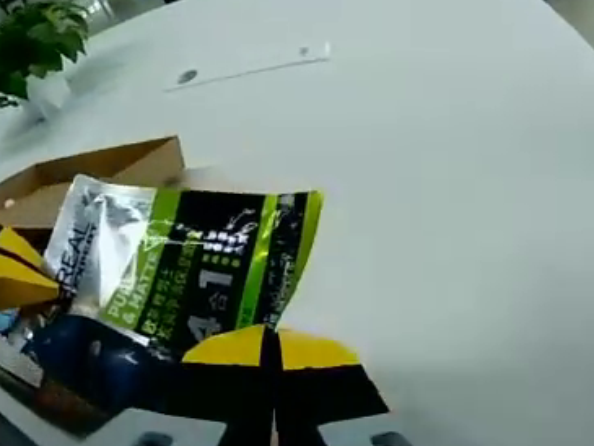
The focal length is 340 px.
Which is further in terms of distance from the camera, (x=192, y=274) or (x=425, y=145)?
(x=425, y=145)

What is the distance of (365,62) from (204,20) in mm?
512

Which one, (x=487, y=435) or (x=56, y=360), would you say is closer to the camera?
(x=56, y=360)

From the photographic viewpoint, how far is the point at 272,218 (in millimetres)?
144

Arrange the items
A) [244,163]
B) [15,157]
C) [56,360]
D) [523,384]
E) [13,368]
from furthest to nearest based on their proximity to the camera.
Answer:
1. [15,157]
2. [244,163]
3. [13,368]
4. [523,384]
5. [56,360]

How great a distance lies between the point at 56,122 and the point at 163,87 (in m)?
0.335

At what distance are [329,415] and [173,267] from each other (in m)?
0.104

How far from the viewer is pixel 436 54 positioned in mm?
403

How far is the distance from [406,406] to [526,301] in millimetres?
118

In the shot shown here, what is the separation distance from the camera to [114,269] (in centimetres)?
15.6

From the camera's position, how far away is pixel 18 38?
485mm

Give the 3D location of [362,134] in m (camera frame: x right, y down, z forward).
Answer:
(0.071, -0.094, 0.357)

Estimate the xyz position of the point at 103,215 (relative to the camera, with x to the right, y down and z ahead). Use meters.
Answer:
(-0.108, -0.002, 0.170)

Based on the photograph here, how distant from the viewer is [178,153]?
0.367 meters

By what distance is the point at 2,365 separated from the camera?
8.58 inches

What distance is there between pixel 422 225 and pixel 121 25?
1269 mm

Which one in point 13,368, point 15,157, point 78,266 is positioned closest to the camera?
point 78,266

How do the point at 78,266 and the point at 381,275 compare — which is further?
the point at 381,275

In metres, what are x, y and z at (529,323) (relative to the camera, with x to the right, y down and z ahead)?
(0.175, 0.081, 0.207)

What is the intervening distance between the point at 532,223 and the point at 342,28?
17.10 inches

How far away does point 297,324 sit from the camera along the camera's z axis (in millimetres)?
262

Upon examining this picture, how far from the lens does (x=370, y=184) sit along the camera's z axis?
0.318 meters

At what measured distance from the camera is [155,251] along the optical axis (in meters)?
0.155
